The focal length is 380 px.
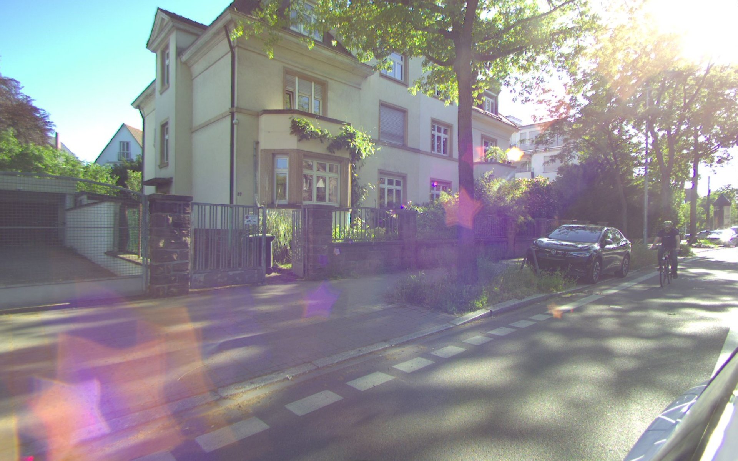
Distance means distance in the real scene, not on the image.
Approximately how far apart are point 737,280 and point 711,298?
172 inches

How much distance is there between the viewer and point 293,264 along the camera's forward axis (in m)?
10.3

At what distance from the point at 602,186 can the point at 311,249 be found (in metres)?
24.0

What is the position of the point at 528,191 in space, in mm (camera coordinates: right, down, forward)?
(9175, -1881, 21300)

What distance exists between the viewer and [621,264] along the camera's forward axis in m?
12.3

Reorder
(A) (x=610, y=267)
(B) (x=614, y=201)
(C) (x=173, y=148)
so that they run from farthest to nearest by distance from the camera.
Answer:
(B) (x=614, y=201)
(C) (x=173, y=148)
(A) (x=610, y=267)

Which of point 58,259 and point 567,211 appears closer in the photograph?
point 58,259

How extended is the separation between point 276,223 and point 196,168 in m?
5.76

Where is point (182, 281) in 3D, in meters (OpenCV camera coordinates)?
(-3.40, 1.01, 7.17)

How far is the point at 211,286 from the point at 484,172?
18.7 m

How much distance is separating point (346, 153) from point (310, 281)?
7240mm

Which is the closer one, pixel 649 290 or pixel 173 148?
pixel 649 290

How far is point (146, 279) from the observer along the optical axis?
7.42 metres

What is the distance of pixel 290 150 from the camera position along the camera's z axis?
43.7 feet

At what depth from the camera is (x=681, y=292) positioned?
8.92 metres

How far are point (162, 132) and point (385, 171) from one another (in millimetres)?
10349

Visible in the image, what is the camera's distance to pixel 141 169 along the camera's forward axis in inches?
865

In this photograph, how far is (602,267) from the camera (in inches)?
430

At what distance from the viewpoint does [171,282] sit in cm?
704

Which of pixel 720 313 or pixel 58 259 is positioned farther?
pixel 58 259

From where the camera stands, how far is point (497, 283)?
26.7ft

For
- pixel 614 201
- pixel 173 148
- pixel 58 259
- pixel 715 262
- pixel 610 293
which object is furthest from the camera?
pixel 614 201

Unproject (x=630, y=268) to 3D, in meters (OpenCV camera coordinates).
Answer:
(8.79, 1.35, 12.60)
